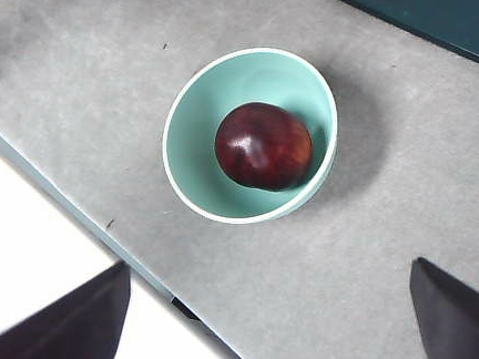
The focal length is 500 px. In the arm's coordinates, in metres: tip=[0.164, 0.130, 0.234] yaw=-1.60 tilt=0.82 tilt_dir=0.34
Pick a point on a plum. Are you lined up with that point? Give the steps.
Plum: pixel (262, 146)
Going straight down, the gripper lands at: (393, 326)
Gap right in the image ≈ -0.064 m
Gap up in the image ≈ 0.103 m
Image right, in the arm's axes = (cos(yaw), sin(yaw)) = (cos(-1.60), sin(-1.60)) = (-0.029, -1.000)
Image up, in the arm's axes = (-sin(yaw), cos(yaw)) = (1.000, -0.029)
Move = gap right × image right + gap up × image up = -0.064 × (-0.029, -1.000) + 0.103 × (1.000, -0.029) = (0.105, 0.061) m
Target = tip + move = (0.164, 0.130) + (0.105, 0.061) = (0.269, 0.191) m
Distance to move = √(0.105² + 0.061²) = 0.121 m
Lined up (within 0.02 m)? 0.121 ≥ 0.02, so no
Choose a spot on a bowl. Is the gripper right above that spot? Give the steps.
Bowl: pixel (201, 113)
Going straight down, the gripper lands at: (393, 326)
Gap right in the image ≈ -0.117 m
Gap up in the image ≈ 0.143 m
Image right, in the arm's axes = (cos(yaw), sin(yaw)) = (cos(-1.60), sin(-1.60)) = (-0.029, -1.000)
Image up, in the arm's axes = (-sin(yaw), cos(yaw)) = (1.000, -0.029)
Move = gap right × image right + gap up × image up = -0.117 × (-0.029, -1.000) + 0.143 × (1.000, -0.029) = (0.146, 0.113) m
Target = tip + move = (0.164, 0.130) + (0.146, 0.113) = (0.310, 0.243) m
Distance to move = √(0.146² + 0.113²) = 0.185 m
Lined up (within 0.02 m)? 0.185 ≥ 0.02, so no
